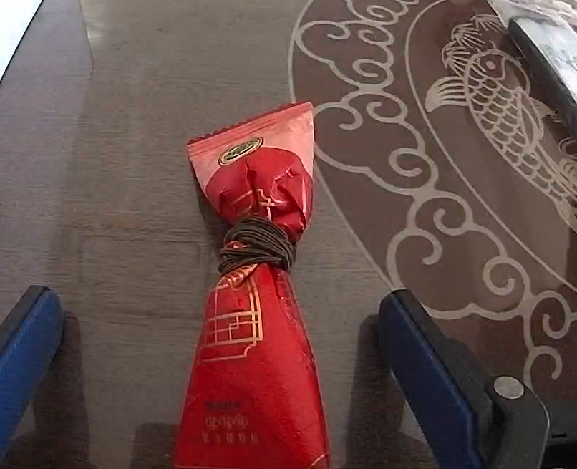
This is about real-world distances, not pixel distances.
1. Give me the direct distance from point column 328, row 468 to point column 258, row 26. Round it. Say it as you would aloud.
Eighteen centimetres
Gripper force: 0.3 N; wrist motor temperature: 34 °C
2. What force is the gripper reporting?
The gripper is reporting a force of 0.3 N.
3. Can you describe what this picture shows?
A shiny red packet tied around its middle with a dark band sits on a brown table decorated with swirls and a fish, with blue and black gripper fingers on either side.
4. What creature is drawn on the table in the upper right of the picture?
A fish
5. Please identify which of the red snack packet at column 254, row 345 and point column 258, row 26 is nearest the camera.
The red snack packet at column 254, row 345
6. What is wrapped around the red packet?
A dark band
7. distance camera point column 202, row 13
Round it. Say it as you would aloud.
Nineteen centimetres
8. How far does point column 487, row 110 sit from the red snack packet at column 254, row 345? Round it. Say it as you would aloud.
Fifteen centimetres
